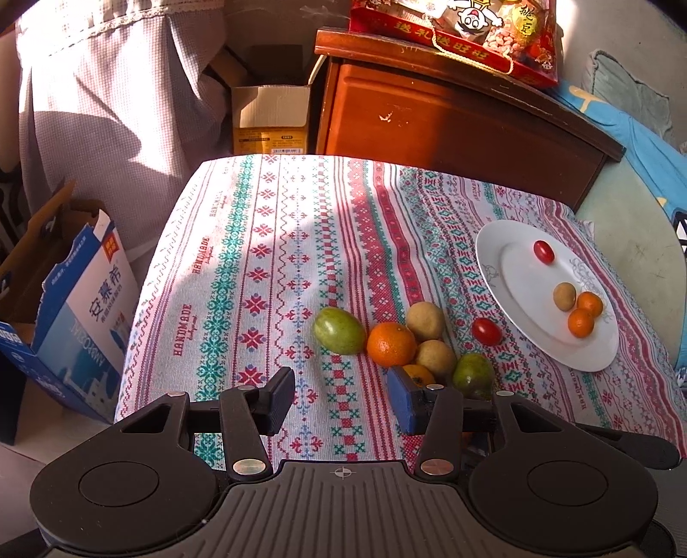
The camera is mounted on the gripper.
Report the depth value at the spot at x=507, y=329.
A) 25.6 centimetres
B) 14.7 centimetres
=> A)
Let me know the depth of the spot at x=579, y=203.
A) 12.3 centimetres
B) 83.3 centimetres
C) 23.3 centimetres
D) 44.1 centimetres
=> D)
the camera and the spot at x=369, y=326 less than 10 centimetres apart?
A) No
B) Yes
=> A)
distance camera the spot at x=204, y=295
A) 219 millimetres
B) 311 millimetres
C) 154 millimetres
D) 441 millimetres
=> A)
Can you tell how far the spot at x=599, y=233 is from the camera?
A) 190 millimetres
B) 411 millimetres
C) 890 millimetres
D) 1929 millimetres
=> B)
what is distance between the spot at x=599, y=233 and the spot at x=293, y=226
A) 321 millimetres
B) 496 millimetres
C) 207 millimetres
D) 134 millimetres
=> B)
